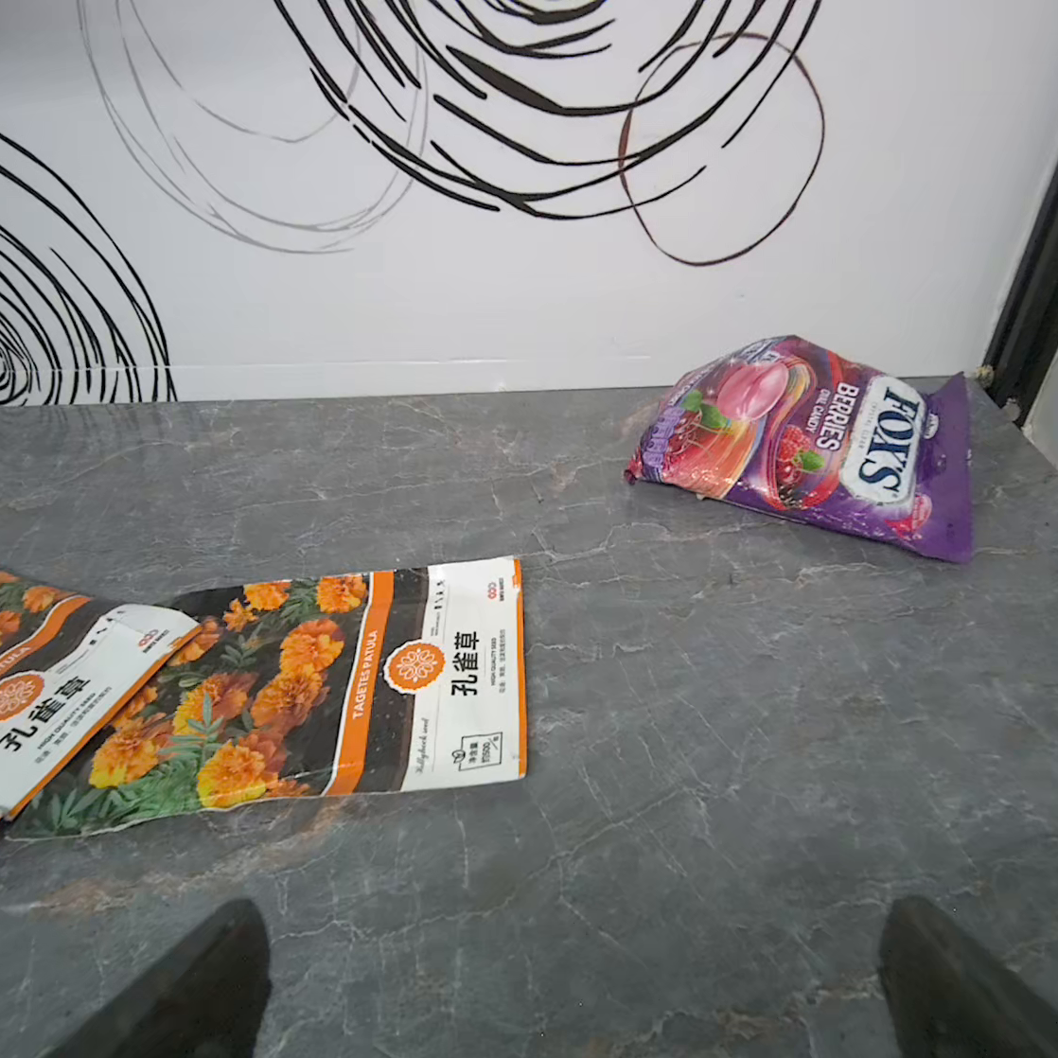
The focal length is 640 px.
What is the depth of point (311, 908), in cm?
19.7
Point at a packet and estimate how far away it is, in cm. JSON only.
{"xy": [796, 435], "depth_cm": 32.8}
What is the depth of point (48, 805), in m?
0.223
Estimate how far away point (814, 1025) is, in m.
0.169
